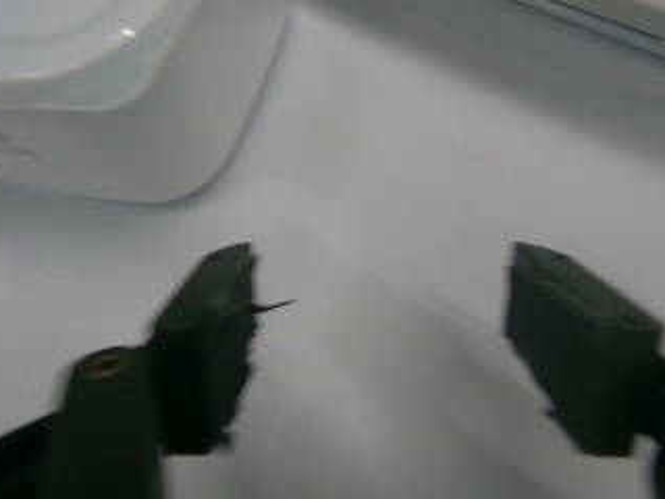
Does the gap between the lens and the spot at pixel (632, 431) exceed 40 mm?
Yes.
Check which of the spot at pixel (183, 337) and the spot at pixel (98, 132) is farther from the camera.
spot at pixel (98, 132)
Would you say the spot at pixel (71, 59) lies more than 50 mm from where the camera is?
Yes.
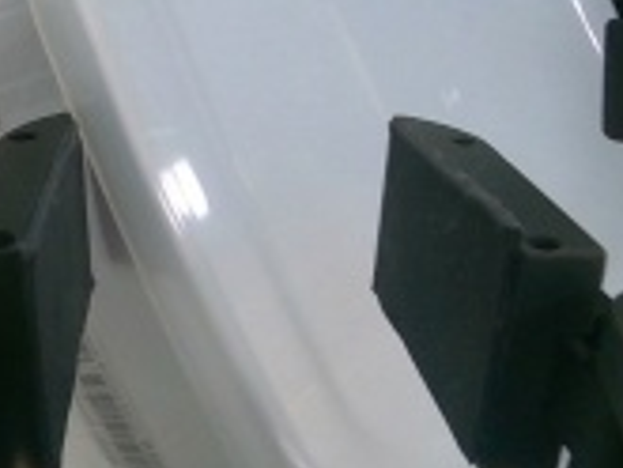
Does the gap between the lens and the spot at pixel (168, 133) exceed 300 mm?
No.
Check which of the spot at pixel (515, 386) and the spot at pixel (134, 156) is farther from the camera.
spot at pixel (134, 156)
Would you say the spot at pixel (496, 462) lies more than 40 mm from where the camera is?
Yes.
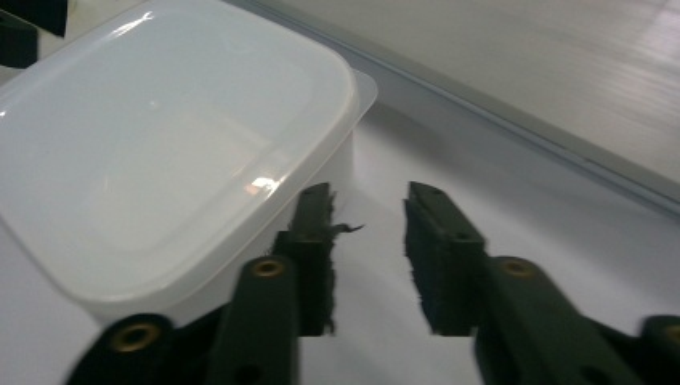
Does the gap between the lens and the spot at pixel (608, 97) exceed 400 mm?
No.
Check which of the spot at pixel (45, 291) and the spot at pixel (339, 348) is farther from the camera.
spot at pixel (45, 291)
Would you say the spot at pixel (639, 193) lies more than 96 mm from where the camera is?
Yes.
